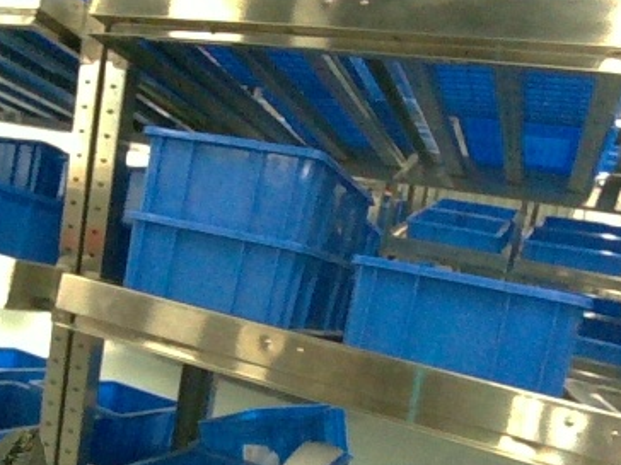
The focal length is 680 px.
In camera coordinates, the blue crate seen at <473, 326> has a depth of 1.08 meters.
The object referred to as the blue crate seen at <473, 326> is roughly 0.34 meters long.
